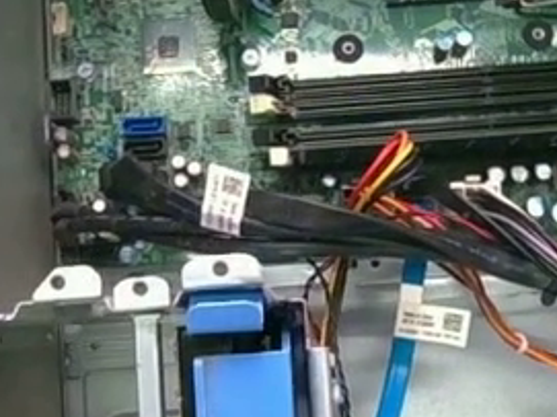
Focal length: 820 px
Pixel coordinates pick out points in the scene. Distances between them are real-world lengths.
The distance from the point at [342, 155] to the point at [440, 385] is 10.2 cm.
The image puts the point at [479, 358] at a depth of 32.7 cm.
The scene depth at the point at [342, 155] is 31.0 cm.
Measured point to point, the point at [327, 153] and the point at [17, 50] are 11.7 cm apart.
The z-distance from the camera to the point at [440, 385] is 32.7 cm.
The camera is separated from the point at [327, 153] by 30.8 cm.
